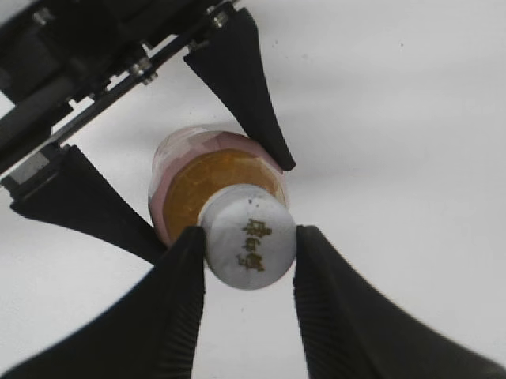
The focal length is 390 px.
(1) Which way and how far, horizontally and vertically, to line the fingers up with the cap near (x=249, y=247)? [millimetres]
Solution: Left: 1 millimeter, up: 6 millimeters.
